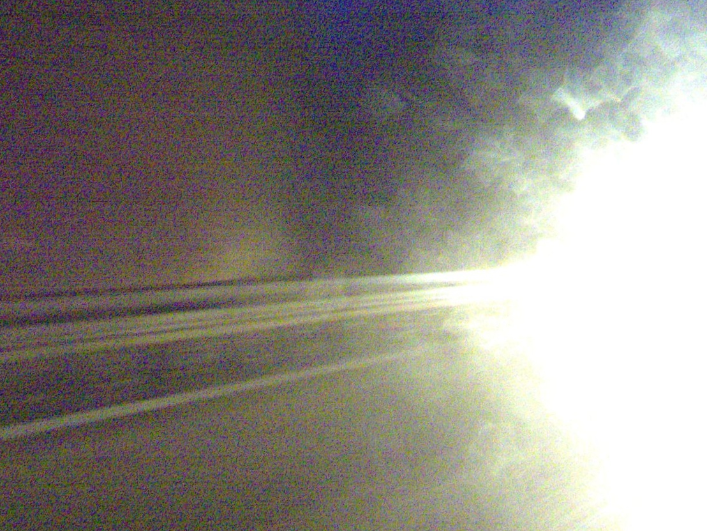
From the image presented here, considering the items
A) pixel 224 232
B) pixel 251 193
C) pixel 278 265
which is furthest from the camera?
pixel 278 265

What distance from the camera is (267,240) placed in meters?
10.1

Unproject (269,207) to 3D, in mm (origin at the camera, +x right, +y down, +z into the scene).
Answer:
(-1378, -915, 10313)

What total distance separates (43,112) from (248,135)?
3175 millimetres

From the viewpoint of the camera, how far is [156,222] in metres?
7.13

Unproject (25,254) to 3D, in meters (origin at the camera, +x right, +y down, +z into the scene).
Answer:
(-3.26, -0.10, 5.92)

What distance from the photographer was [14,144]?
584 cm

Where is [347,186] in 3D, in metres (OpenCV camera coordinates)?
(-0.17, -1.84, 15.56)

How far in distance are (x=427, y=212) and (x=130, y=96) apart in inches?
488

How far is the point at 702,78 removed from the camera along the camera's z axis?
5828 centimetres

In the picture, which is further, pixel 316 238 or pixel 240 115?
pixel 316 238

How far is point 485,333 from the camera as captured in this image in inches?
402

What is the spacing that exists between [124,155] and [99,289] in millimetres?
1506

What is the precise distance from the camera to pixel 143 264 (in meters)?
6.98

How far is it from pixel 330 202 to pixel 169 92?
9.34 metres

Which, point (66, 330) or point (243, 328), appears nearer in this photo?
point (66, 330)

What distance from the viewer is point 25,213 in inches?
233

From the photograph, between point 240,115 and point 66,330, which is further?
point 240,115

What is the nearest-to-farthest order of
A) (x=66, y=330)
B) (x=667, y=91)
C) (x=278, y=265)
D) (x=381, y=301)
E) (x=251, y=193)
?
(x=66, y=330), (x=251, y=193), (x=381, y=301), (x=278, y=265), (x=667, y=91)

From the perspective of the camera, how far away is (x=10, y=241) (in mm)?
5810

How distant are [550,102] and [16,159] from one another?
21339 mm

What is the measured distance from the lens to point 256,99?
31.0 feet

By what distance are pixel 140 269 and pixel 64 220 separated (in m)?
1.04
